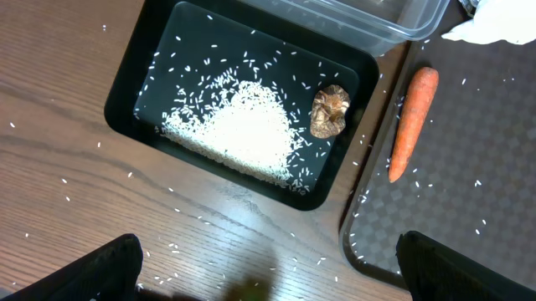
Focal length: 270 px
### how far ahead along the gripper direction is the black tub at pixel <143, 76>
About 277 millimeters

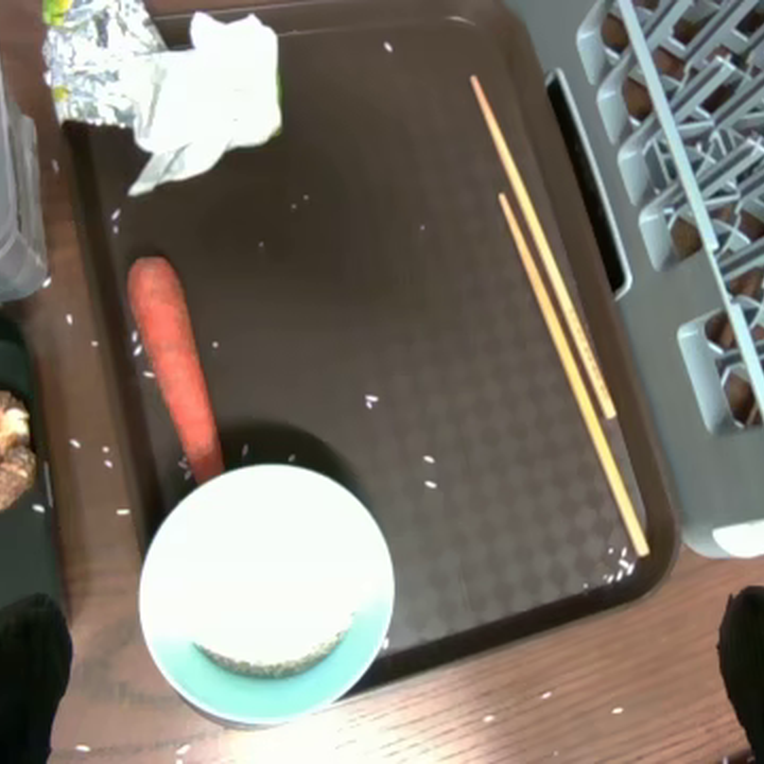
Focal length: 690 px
### how far ahead along the gripper direction is the yellow-green wrapper at pixel <98, 45>
About 334 millimeters

